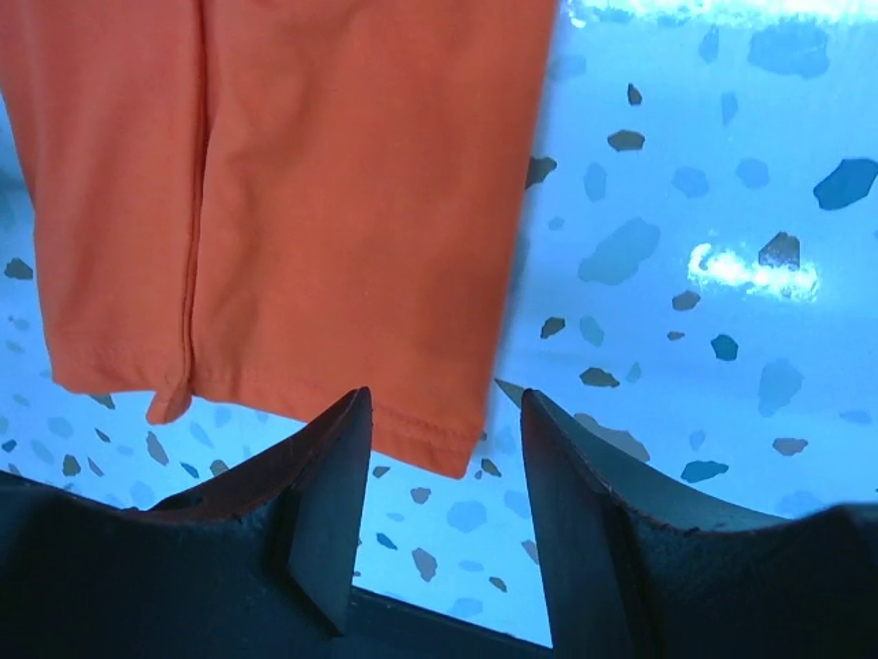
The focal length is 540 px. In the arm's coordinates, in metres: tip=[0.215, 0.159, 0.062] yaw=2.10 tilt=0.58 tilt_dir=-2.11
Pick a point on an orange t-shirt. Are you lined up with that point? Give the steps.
Orange t-shirt: pixel (276, 186)
Going straight down, the gripper lands at: (487, 341)
Offset right in the picture ≈ -0.077 m
Offset up in the picture ≈ 0.052 m
Picture right, in the arm's axes = (cos(yaw), sin(yaw)) = (cos(2.10), sin(2.10)) = (-0.505, 0.863)
Picture up, in the arm's axes = (-sin(yaw), cos(yaw)) = (-0.863, -0.505)
Move = offset right * picture right + offset up * picture up = -0.077 * (-0.505, 0.863) + 0.052 * (-0.863, -0.505) = (-0.006, -0.093) m
New position = tip + move = (0.215, 0.159) + (-0.006, -0.093) = (0.209, 0.066) m
Distance to move = sqrt((-0.006)^2 + (-0.093)^2) = 0.093 m
Lined up (within 0.02 m)? 0.093 >= 0.02, so no
